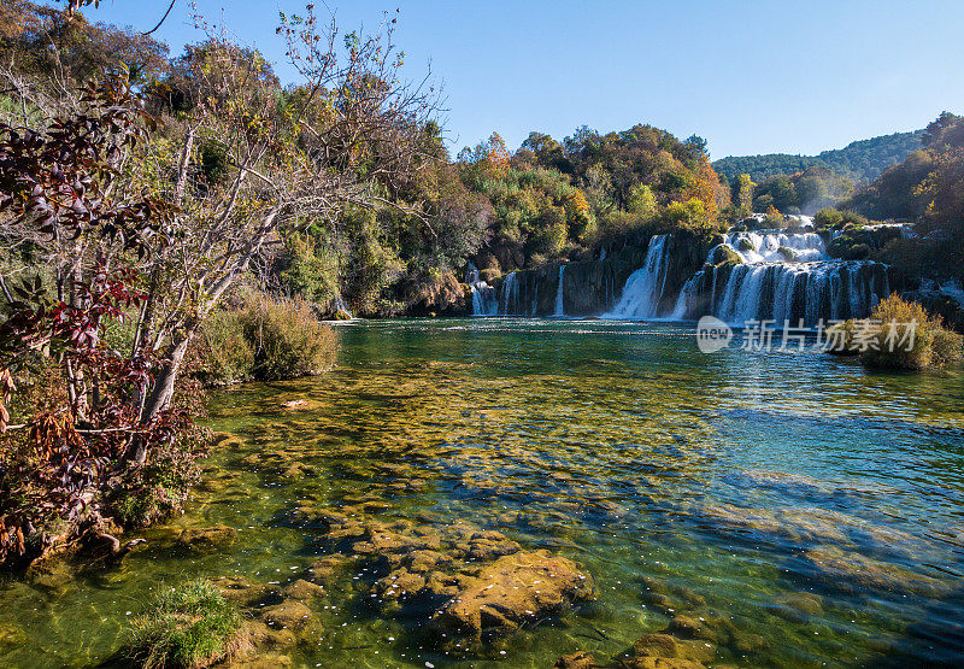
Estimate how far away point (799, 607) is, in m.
3.844
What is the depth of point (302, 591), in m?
3.957
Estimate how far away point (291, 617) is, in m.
3.619
